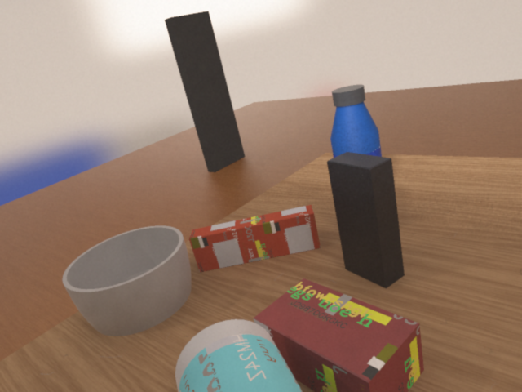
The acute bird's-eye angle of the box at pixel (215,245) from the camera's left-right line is 1°.
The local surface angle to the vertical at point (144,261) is 11°.
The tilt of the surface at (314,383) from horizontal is 90°.
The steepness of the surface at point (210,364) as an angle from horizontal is 17°.
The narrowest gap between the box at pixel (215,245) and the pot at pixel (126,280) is 0.6 centimeters.
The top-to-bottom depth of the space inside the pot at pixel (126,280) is 4.6 centimeters.
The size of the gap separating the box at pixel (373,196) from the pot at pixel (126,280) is 14.2 centimeters.
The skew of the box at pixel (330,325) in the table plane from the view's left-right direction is 47°.
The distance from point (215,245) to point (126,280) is 10.4 centimeters.
